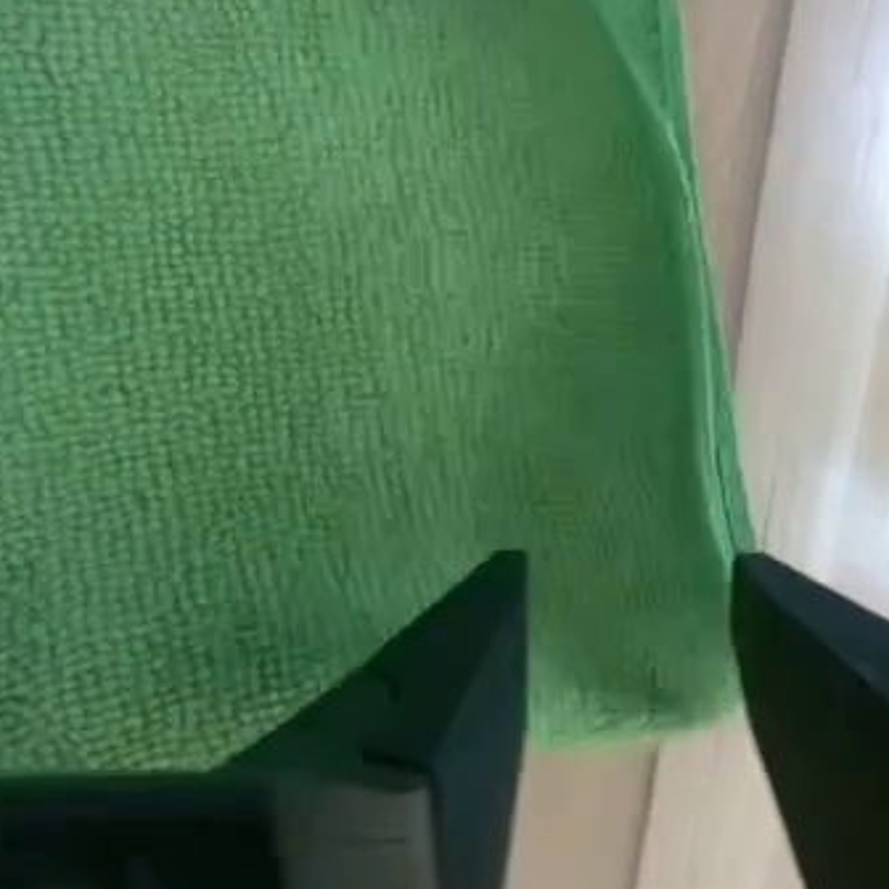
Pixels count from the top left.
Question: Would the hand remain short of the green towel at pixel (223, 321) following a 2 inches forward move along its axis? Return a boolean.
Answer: false

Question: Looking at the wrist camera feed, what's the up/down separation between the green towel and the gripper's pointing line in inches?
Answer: up 1.1 inches

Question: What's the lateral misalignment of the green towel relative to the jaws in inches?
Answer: left 2.4 inches

